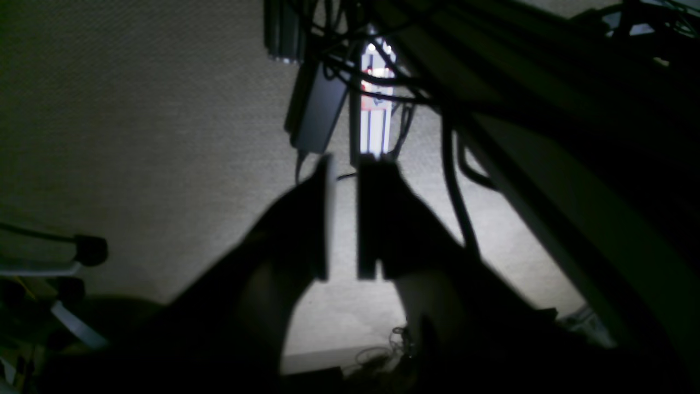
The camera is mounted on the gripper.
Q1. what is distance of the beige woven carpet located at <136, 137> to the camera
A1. 65.2cm.

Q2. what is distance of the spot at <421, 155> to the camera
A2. 80.9cm.

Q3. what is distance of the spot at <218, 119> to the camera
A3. 65.3cm.

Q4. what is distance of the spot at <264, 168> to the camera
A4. 74.7cm.

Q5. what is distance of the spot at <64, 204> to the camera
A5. 73.5cm.

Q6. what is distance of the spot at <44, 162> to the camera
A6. 66.0cm.

